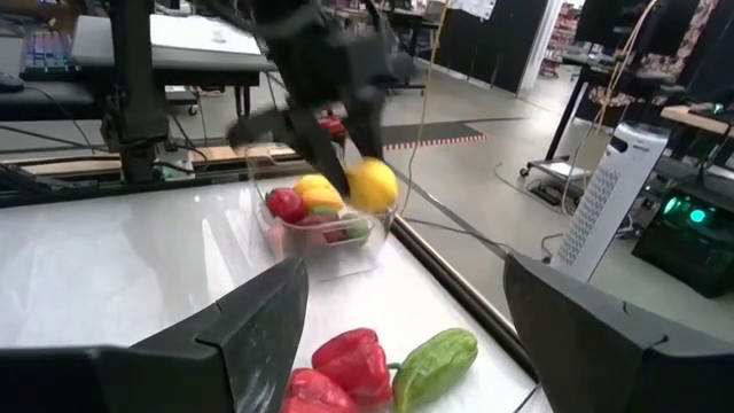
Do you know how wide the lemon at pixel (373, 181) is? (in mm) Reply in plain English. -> The lemon at pixel (373, 181) is roughly 45 millimeters across.
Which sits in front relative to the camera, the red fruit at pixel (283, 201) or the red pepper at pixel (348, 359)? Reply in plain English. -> Depth-wise, of the red fruit at pixel (283, 201) and the red pepper at pixel (348, 359), the nearer is the red pepper.
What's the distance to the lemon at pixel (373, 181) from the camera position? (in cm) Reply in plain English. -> In camera coordinates, the lemon at pixel (373, 181) has a depth of 34.7 centimeters.
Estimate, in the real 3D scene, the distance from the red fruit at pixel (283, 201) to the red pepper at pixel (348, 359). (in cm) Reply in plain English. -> Going straight from the red fruit at pixel (283, 201) to the red pepper at pixel (348, 359) covers 29.5 centimeters.
